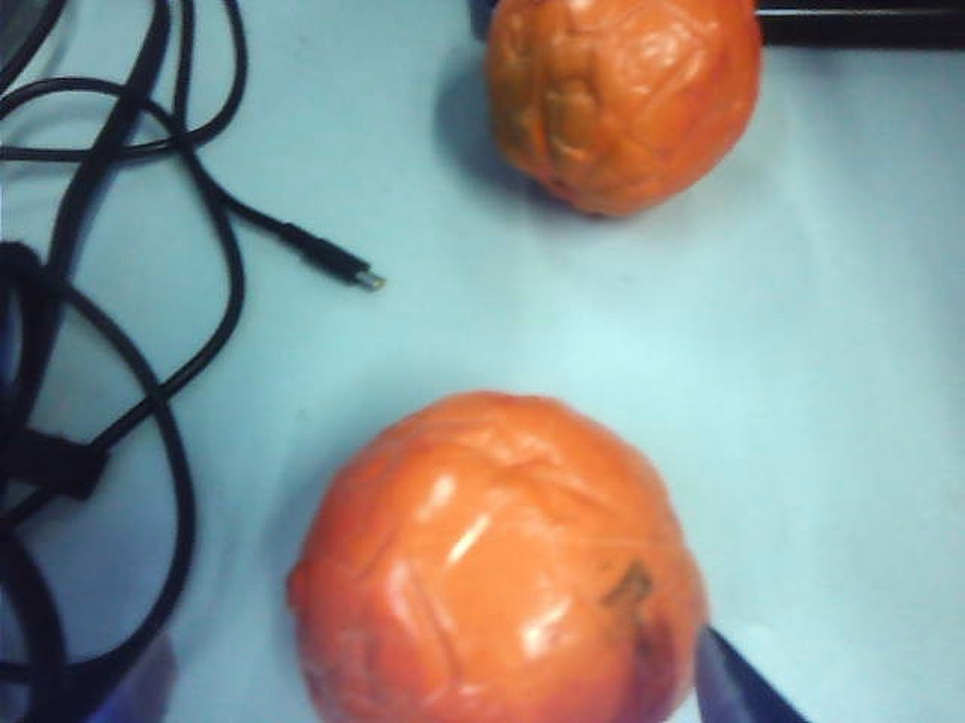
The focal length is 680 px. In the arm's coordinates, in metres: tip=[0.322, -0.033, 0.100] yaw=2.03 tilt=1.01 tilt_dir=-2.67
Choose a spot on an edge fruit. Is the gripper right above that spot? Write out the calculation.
Edge fruit: at (498, 565)
Spot straight below the gripper: (432, 642)
Error right in the picture ≈ 0.010 m
Error up in the picture ≈ 0.011 m
Picture right, in the arm's axes = (cos(yaw), sin(yaw)) = (cos(2.03), sin(2.03)) = (-0.443, 0.896)
Picture up, in the arm's axes = (-sin(yaw), cos(yaw)) = (-0.896, -0.443)
Move = error right × picture right + error up × picture up = 0.010 × (-0.443, 0.896) + 0.011 × (-0.896, -0.443) = (-0.014, 0.004) m
Target = tip + move = (0.322, -0.033) + (-0.014, 0.004) = (0.308, -0.029) m
Distance to move = √((-0.014)² + 0.004²) = 0.015 m
Lined up (within 0.02 m)? 0.015 < 0.02, so yes
